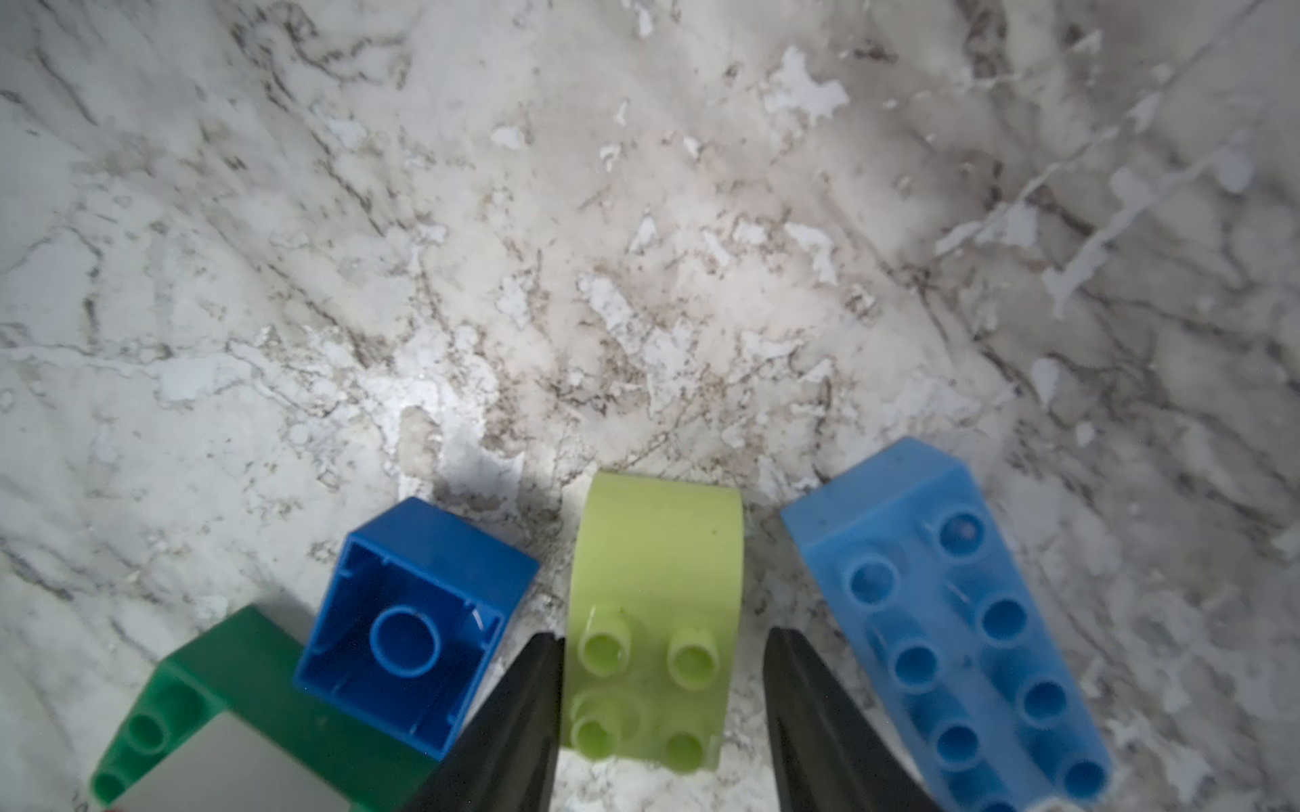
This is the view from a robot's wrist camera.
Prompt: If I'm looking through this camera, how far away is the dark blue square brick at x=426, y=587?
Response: It's 4 inches away.

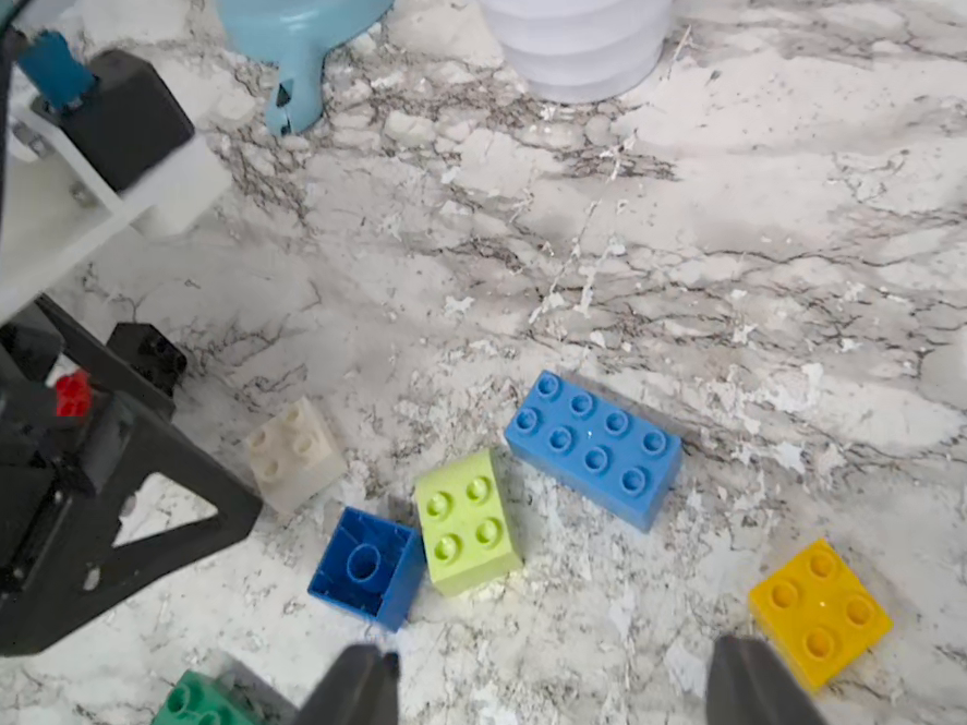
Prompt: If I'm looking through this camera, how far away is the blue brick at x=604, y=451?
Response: It's 11 inches away.

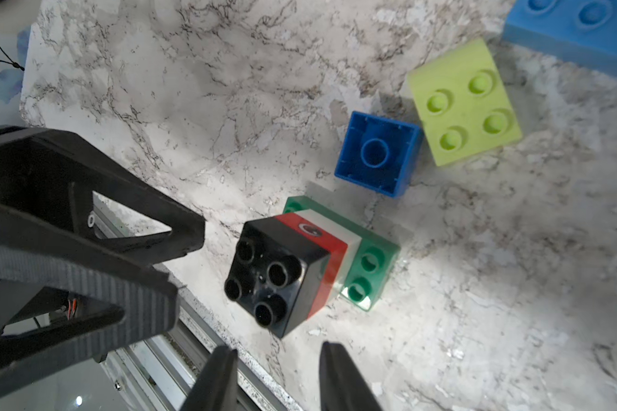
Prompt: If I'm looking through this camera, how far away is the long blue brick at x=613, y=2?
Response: It's 4 inches away.

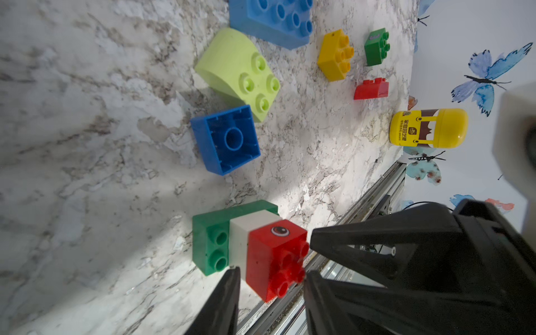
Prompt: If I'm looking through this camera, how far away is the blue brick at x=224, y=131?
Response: It's 4 inches away.

